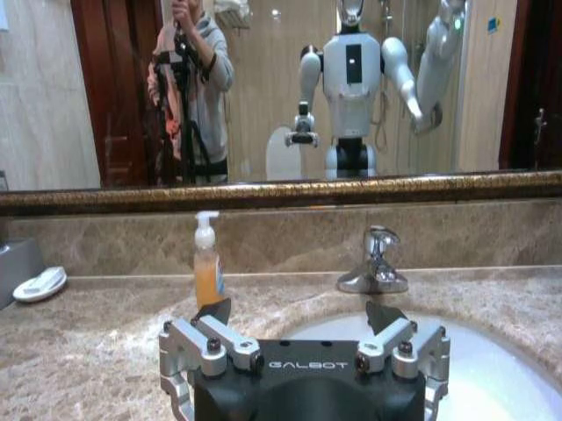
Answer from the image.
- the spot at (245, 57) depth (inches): 98.3
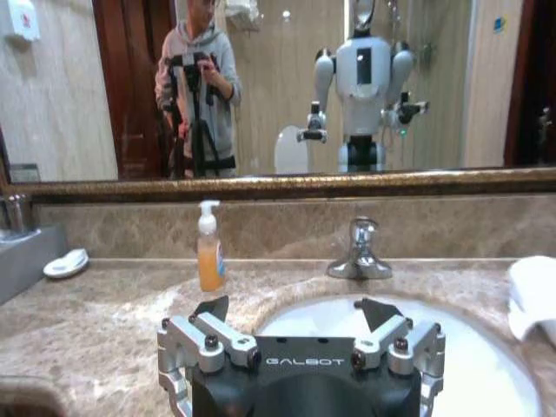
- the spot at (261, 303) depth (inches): 20.8
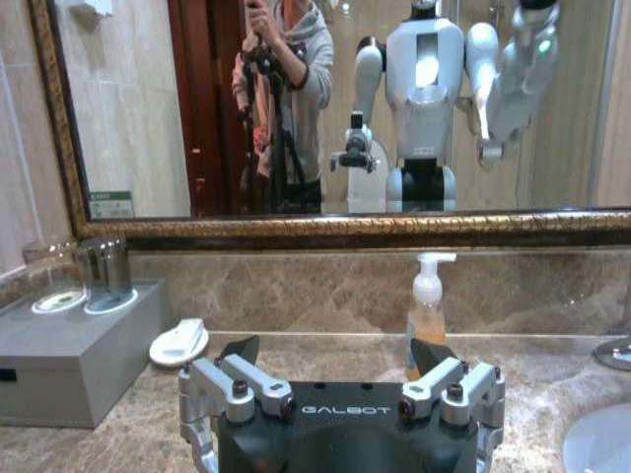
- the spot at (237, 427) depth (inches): 4.5
